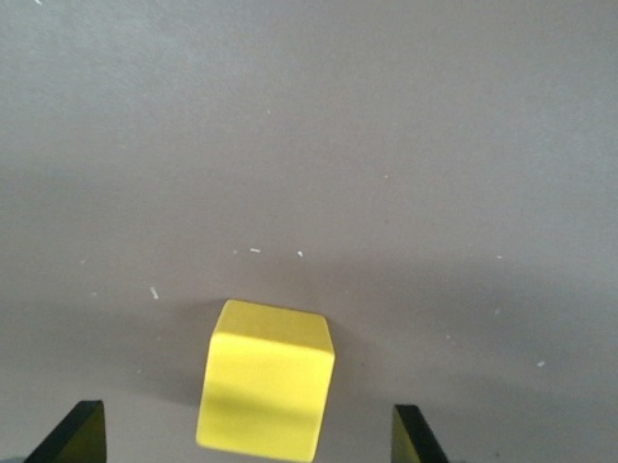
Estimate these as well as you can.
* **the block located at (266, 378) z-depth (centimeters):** 19.5
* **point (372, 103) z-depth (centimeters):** 22.3
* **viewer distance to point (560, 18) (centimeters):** 21.9
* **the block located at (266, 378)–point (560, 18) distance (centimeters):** 20.0
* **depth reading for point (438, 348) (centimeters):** 24.2
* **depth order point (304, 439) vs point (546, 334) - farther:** point (546, 334)
